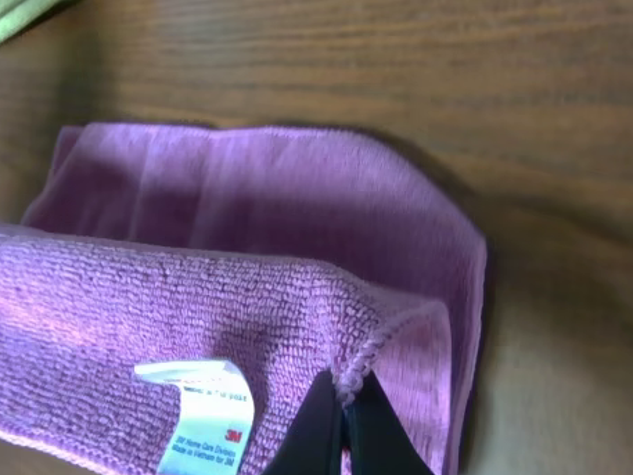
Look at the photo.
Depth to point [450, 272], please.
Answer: approx. 0.155 m
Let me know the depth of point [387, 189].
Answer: approx. 0.173 m
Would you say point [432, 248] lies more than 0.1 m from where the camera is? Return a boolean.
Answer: true
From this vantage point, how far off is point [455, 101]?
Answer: approx. 0.168 m
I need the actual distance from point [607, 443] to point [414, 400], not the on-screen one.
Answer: approx. 0.058 m
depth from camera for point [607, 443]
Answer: approx. 0.127 m
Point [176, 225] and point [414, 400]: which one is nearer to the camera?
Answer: point [414, 400]
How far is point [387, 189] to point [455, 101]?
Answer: approx. 0.042 m
